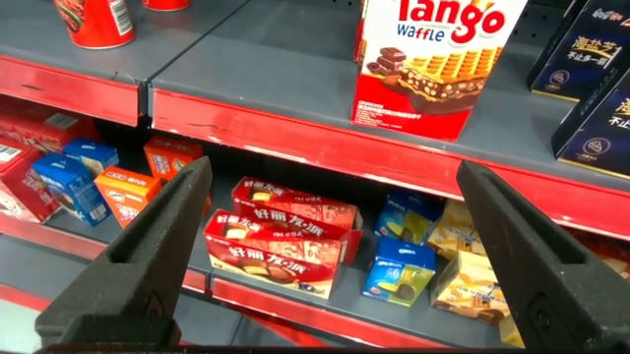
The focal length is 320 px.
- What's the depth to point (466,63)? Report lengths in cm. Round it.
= 24
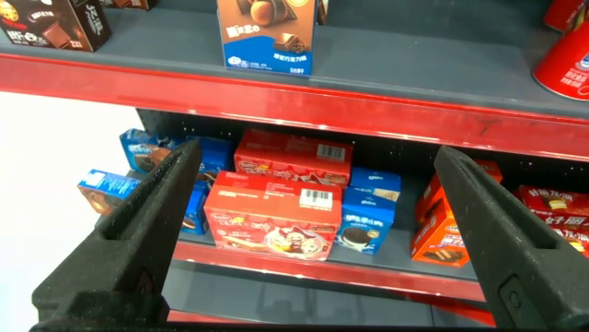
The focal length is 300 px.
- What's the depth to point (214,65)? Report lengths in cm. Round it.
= 31
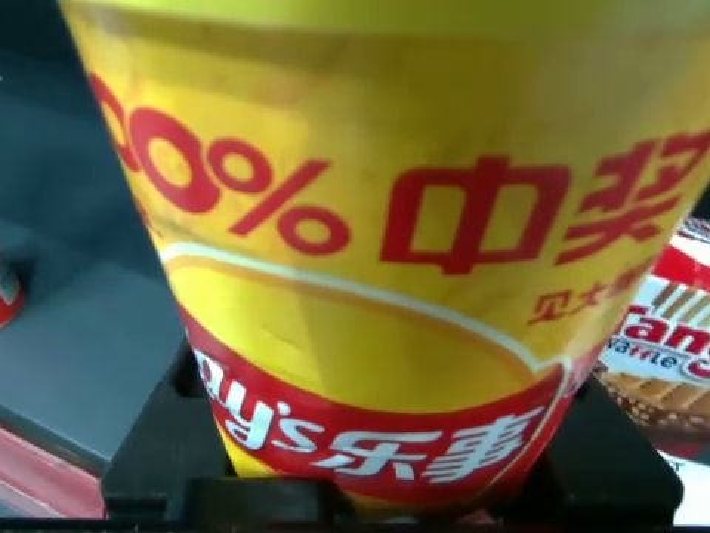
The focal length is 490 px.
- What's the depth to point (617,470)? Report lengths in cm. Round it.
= 7
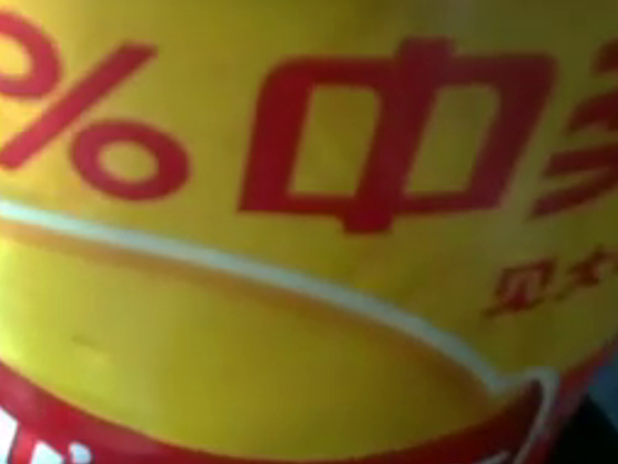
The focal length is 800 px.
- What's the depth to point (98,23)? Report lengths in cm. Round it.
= 4
